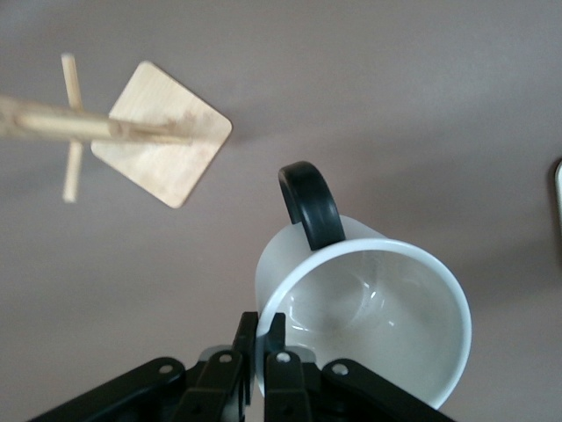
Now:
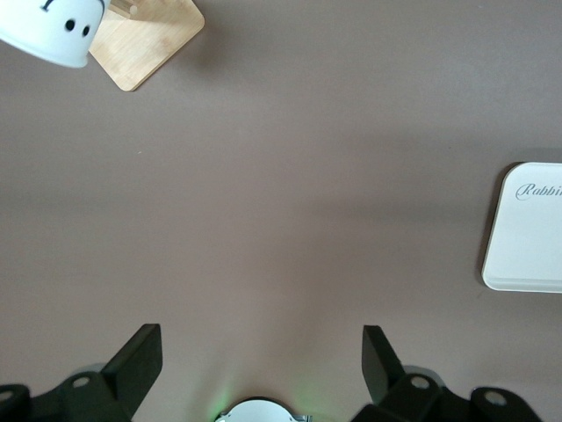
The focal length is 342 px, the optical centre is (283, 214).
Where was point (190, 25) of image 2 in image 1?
[221, 132]
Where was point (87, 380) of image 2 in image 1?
on the gripper
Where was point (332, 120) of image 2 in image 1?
[373, 174]
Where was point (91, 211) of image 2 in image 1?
[168, 328]
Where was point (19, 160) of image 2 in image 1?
[92, 300]
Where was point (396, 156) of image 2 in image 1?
[443, 186]
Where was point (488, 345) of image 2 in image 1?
out of view
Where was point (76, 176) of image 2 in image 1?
[147, 298]
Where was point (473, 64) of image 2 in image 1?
[486, 83]
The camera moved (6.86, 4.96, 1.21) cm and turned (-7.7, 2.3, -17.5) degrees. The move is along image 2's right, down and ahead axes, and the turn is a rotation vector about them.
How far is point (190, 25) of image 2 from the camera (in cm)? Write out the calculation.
In image 1: (221, 132)
Lens distortion: small
Corrected for the turn = (221, 132) rotated by (7.7, -2.3, 17.5) degrees = (240, 63)
Disparity in x = 240 - 190 = 50 px
Pixels from centre = 240 - 283 = -43 px
Depth = (focal length × move right - pixels from centre × move ahead) / disparity = (342 × 6.86 - (-43) × 1.21) / 50 = (2346.12 - (-52.03)) / 50 = 2398.15 / 50 = 48.0 cm
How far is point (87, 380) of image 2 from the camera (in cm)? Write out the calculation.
In image 1: it moves with the camera, so can't triangulate
Depth by eye ≈ 10.5 cm
